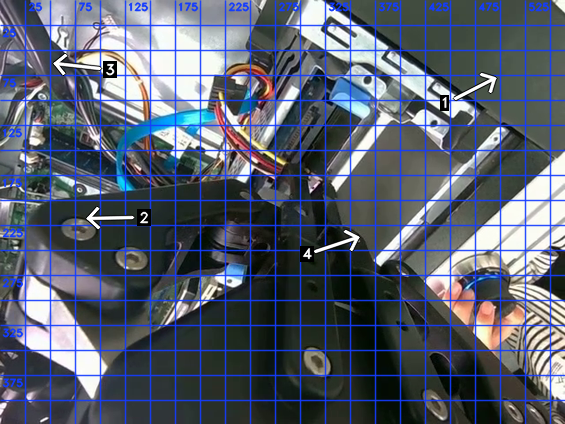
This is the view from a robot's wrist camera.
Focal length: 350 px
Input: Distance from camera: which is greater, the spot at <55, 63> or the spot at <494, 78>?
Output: In this photo, of the spot at <55, 63> and the spot at <494, 78>, the more distant one is the spot at <55, 63>.
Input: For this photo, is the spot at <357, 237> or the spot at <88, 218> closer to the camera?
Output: Looking at the spot at <357, 237> and the spot at <88, 218>, the camera sits closer to the spot at <88, 218>.
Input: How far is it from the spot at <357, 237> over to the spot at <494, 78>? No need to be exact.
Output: The estimated distance from the spot at <494, 78> to the spot at <357, 237> is 8 centimeters.
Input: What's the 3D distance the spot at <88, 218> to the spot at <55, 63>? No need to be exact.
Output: The direct distance between the spot at <88, 218> and the spot at <55, 63> works out to 14 centimeters.
